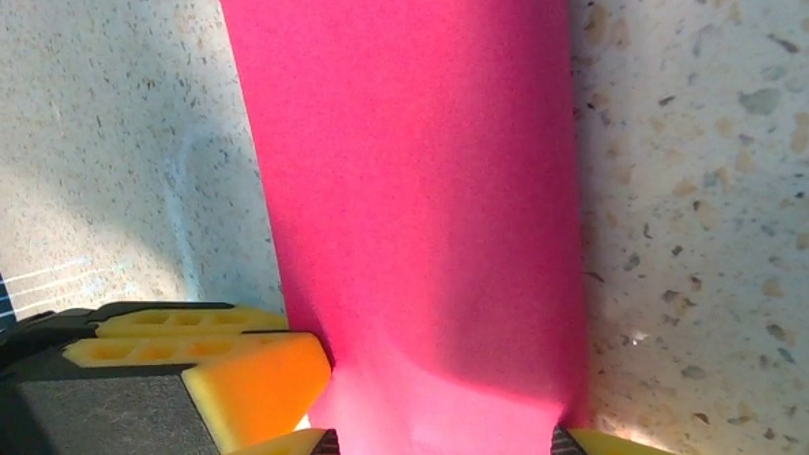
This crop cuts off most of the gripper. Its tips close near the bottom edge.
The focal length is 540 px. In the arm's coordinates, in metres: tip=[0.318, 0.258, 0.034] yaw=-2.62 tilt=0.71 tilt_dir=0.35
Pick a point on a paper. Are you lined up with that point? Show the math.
Paper: pixel (401, 49)
Where the gripper would land if lowered straight down: (516, 395)
Offset right in the picture ≈ -0.027 m
Offset up in the picture ≈ 0.067 m
Picture right, in the arm's axes = (cos(yaw), sin(yaw)) = (cos(-2.62), sin(-2.62)) = (-0.867, -0.498)
Picture up, in the arm's axes = (-sin(yaw), cos(yaw)) = (0.498, -0.867)
Move = offset right × picture right + offset up × picture up = -0.027 × (-0.867, -0.498) + 0.067 × (0.498, -0.867) = (0.057, -0.045) m
Target = tip + move = (0.318, 0.258) + (0.057, -0.045) = (0.375, 0.213) m
Distance to move = √(0.057² + (-0.045)²) = 0.073 m
Lined up (within 0.02 m)? 0.073 ≥ 0.02, so no
